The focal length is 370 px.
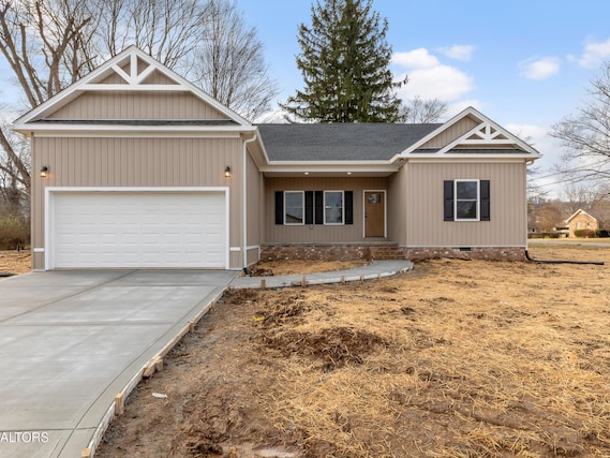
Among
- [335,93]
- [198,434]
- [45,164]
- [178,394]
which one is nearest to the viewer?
[198,434]

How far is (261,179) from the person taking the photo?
12120 mm

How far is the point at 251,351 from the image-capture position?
11.4 feet

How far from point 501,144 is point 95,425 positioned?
11644mm

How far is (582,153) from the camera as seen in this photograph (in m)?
25.1

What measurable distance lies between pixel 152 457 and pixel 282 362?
144cm

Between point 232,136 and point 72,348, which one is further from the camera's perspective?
point 232,136

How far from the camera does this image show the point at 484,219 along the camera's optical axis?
10.9m

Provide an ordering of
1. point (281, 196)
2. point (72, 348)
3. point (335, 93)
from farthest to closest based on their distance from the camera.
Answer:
1. point (335, 93)
2. point (281, 196)
3. point (72, 348)

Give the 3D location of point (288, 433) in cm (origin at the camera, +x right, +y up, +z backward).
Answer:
(-9, -117, -210)

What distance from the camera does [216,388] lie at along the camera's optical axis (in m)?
2.68

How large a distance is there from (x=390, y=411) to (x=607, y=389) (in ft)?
5.43

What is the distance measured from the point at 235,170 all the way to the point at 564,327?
6706 millimetres

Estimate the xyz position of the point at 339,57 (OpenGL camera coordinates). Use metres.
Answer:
(2.30, 11.58, -24.84)

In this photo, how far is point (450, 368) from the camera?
3021 millimetres

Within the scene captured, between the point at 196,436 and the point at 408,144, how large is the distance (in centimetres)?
1271

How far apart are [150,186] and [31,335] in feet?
17.2

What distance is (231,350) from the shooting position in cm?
352

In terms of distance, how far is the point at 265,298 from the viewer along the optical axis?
586cm

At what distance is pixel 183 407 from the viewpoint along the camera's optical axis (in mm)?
2412

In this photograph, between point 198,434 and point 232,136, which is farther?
point 232,136

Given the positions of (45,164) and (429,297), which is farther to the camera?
(45,164)

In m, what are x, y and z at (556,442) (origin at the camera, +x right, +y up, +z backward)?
(1.38, -1.17, -2.05)
